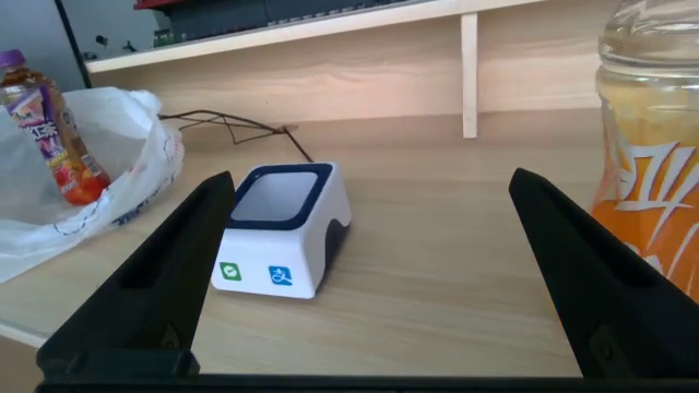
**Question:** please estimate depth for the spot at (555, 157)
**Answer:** 39.2 cm

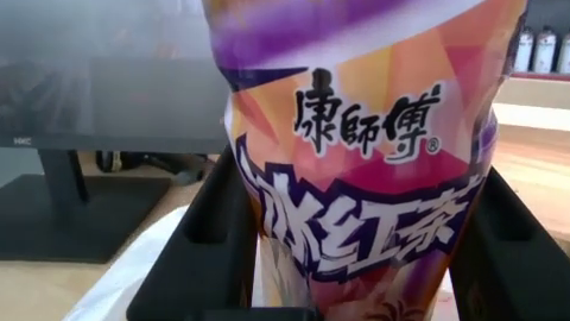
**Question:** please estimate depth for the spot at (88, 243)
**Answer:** 46.8 cm

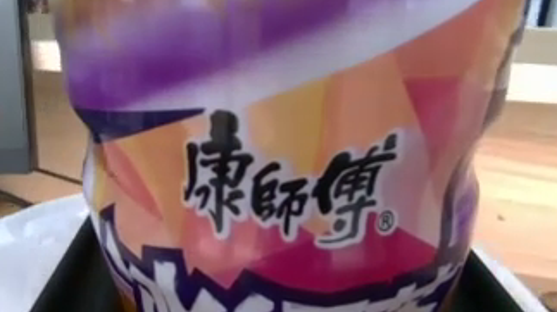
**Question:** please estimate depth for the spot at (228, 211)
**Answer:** 6.6 cm

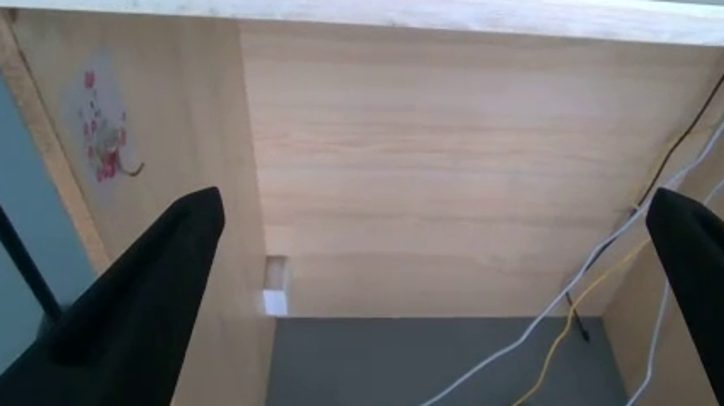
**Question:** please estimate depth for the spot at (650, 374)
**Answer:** 108.8 cm

